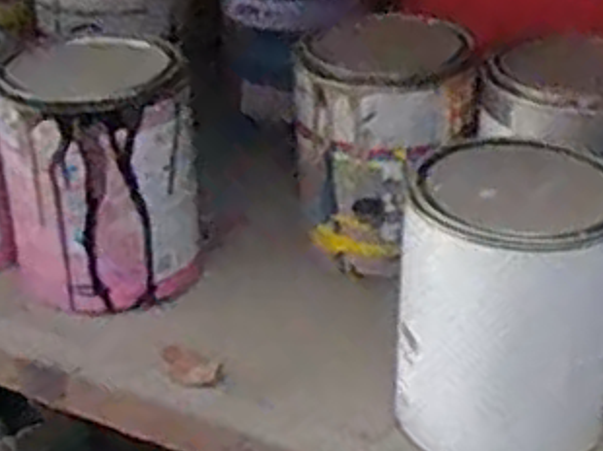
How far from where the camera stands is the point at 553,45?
615mm

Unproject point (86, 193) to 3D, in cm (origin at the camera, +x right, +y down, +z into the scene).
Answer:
(-11.4, -1.7, 59.2)

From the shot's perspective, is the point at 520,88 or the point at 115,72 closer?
the point at 520,88

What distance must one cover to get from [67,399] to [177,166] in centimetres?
14.1

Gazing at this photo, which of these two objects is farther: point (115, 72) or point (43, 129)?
point (115, 72)

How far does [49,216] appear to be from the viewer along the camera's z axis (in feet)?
2.013

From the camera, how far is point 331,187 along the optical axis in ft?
2.121

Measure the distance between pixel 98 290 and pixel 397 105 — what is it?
19.9cm

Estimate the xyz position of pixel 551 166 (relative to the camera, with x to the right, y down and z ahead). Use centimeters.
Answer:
(12.1, -2.9, 52.3)

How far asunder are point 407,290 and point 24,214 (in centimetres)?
23.7

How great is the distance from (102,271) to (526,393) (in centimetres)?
24.6

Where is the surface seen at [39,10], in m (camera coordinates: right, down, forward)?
(-0.179, -0.147, 0.771)

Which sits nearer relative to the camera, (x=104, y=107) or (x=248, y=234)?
(x=104, y=107)

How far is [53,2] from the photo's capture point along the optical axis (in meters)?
0.771

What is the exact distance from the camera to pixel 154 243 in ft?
2.074

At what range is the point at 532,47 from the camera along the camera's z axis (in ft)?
2.038

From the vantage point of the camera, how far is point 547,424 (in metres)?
0.539

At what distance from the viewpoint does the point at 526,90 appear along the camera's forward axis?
1.931 ft

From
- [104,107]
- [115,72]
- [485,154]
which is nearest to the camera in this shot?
[485,154]

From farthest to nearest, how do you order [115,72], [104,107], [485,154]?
[115,72]
[104,107]
[485,154]

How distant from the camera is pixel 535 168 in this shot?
1.709ft
